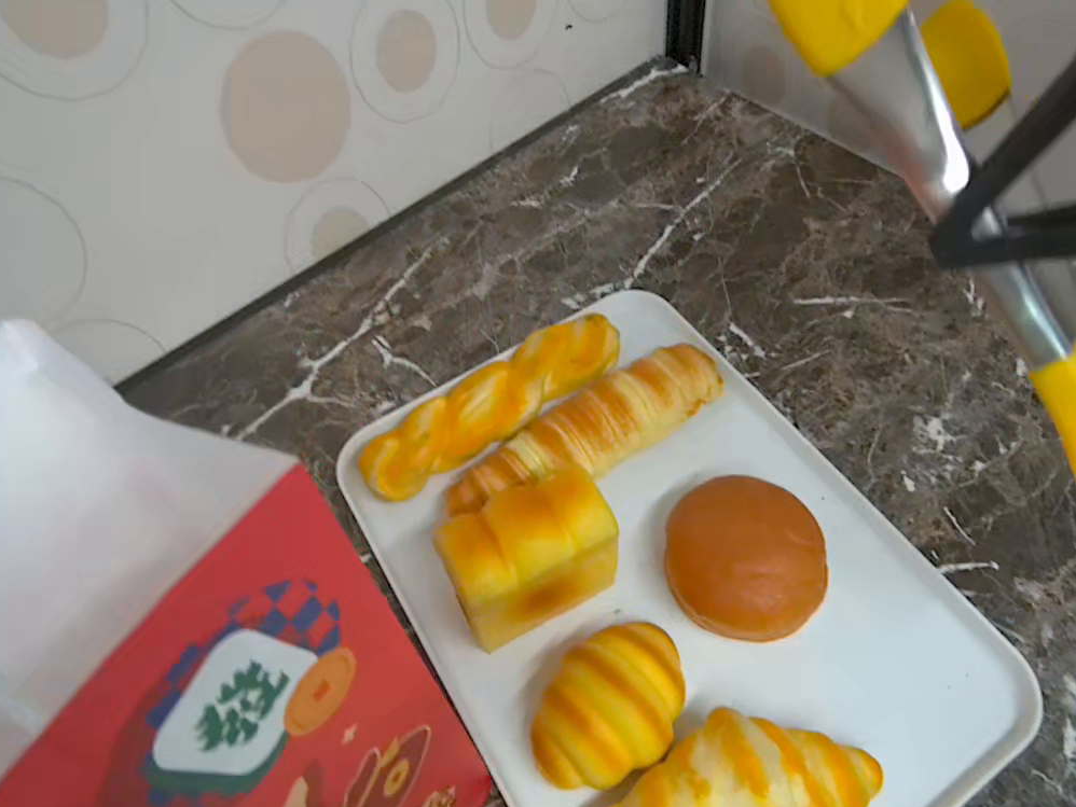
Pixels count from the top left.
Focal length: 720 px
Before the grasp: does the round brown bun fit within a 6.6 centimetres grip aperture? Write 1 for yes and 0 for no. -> 0
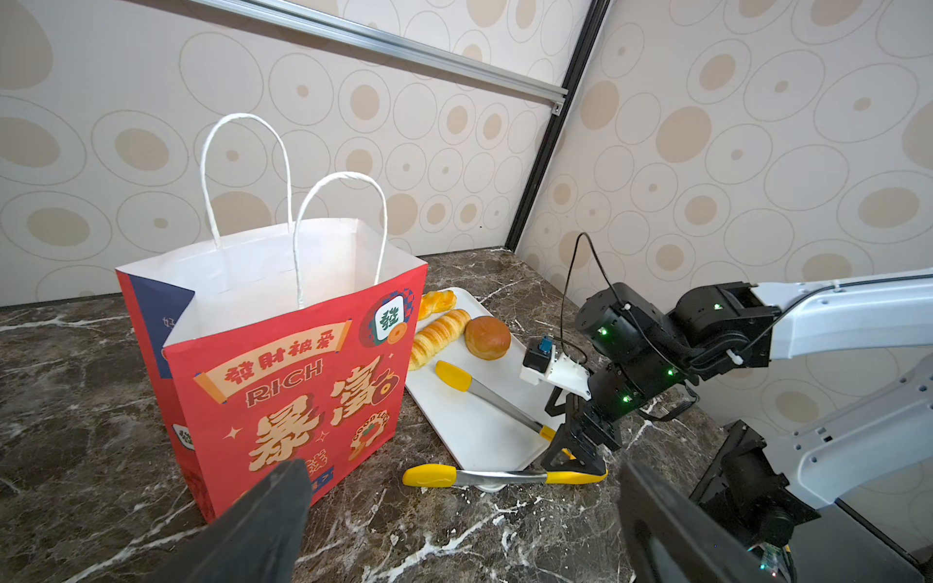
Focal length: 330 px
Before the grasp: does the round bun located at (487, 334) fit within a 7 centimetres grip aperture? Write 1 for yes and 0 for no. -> 0
